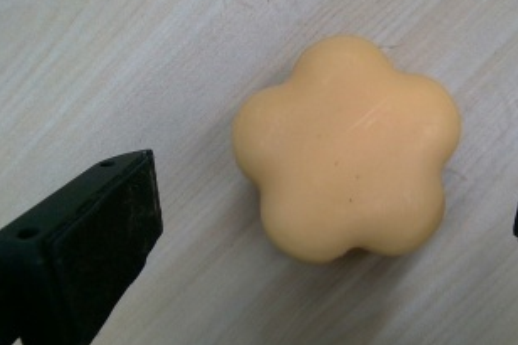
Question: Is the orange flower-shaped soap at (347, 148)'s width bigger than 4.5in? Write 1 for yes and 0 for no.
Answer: 0

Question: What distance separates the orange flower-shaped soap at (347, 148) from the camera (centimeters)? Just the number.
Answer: 9.5

